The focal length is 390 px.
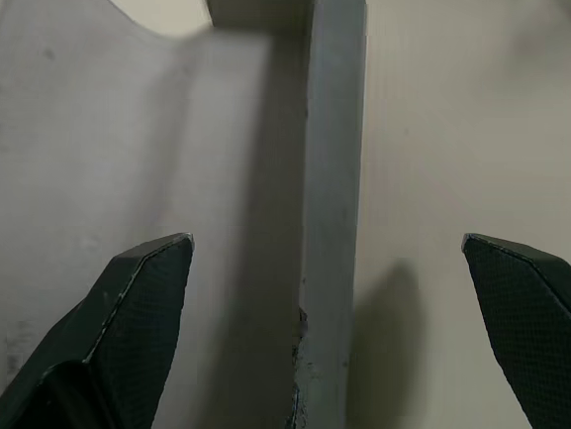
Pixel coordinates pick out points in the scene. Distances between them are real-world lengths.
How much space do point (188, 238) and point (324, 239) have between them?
0.113ft

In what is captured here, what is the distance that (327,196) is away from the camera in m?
0.088

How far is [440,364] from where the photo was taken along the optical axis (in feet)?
0.346

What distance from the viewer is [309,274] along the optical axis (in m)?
0.082

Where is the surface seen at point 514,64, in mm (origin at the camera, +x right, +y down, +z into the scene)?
(86, -56, 143)

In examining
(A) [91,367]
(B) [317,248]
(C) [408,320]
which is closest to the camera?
(A) [91,367]

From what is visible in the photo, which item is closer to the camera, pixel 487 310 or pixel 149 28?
pixel 487 310

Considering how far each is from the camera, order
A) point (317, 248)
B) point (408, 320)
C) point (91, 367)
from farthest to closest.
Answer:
point (408, 320) > point (317, 248) > point (91, 367)

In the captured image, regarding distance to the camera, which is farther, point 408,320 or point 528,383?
point 408,320

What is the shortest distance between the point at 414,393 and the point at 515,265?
47 millimetres

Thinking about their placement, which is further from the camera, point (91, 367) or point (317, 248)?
point (317, 248)

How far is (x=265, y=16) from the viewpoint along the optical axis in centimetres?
14.9

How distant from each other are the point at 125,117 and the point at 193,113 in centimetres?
2.5

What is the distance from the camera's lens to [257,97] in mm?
142

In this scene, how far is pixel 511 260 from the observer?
8.0 cm

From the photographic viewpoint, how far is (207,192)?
12.8 cm

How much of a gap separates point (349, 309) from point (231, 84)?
9.9 centimetres

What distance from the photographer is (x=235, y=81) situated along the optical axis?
0.477 ft

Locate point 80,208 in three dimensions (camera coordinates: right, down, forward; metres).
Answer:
(-0.066, -0.002, 0.126)

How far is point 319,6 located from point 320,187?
2.29 inches

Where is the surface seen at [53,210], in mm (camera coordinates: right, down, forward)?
(-74, -1, 126)

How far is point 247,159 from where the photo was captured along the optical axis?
0.432ft
